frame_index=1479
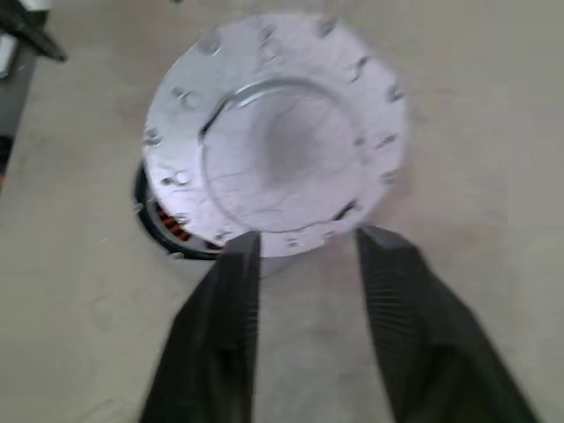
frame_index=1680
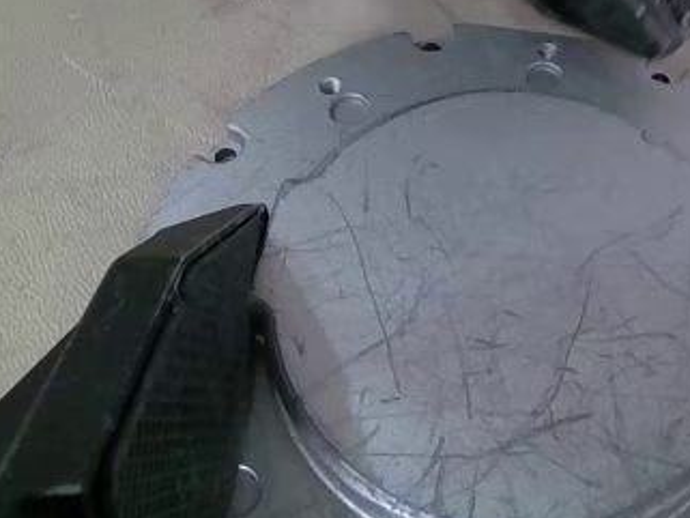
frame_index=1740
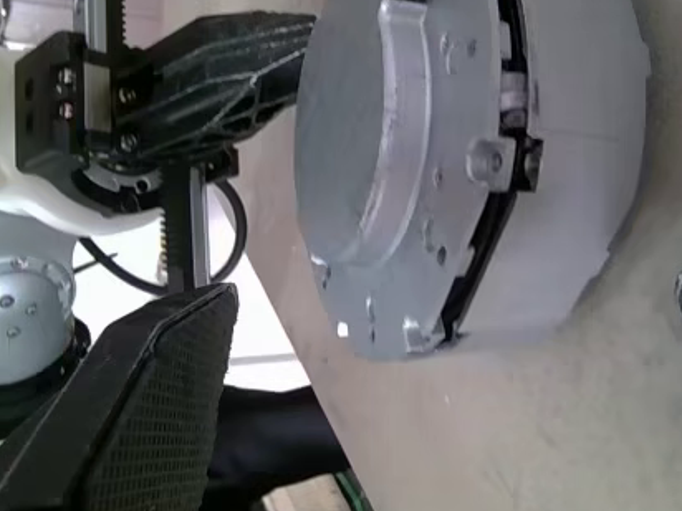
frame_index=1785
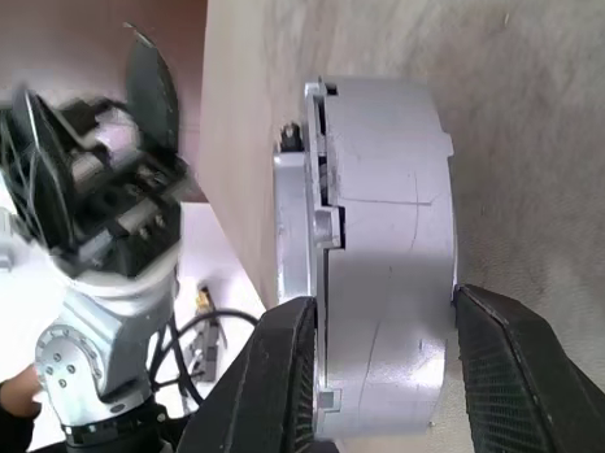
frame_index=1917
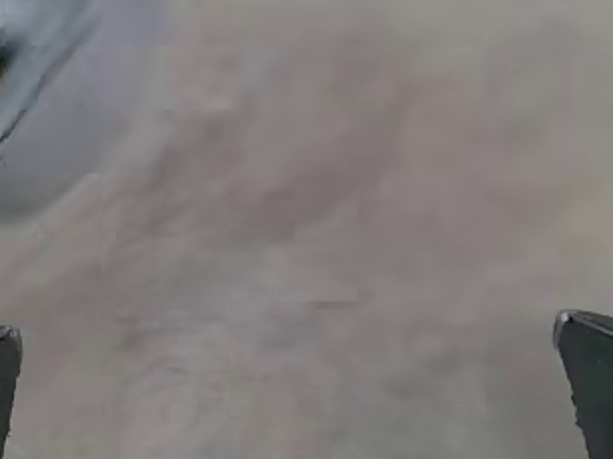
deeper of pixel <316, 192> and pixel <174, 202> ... pixel <174, 202>
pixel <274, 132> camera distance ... 32.8 centimetres
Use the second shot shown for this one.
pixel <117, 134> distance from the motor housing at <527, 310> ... 9.0 centimetres
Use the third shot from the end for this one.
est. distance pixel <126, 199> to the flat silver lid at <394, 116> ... 13.2 centimetres
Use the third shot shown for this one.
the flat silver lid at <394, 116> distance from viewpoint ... 9.9 centimetres
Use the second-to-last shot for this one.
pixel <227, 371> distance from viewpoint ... 7.2 centimetres
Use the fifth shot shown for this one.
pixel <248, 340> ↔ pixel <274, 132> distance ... 10.1 centimetres
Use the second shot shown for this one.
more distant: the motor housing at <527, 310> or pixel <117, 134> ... pixel <117, 134>
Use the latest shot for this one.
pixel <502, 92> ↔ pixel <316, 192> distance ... 7.1 centimetres
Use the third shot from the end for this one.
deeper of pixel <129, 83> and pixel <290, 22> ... pixel <129, 83>
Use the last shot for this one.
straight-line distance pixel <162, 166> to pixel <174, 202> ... 3.1 centimetres
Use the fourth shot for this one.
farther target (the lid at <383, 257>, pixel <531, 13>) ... pixel <531, 13>
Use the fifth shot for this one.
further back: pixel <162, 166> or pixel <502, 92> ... pixel <162, 166>
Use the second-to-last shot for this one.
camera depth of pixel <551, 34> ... 12.0 centimetres
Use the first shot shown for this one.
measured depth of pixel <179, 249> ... 15.8 centimetres
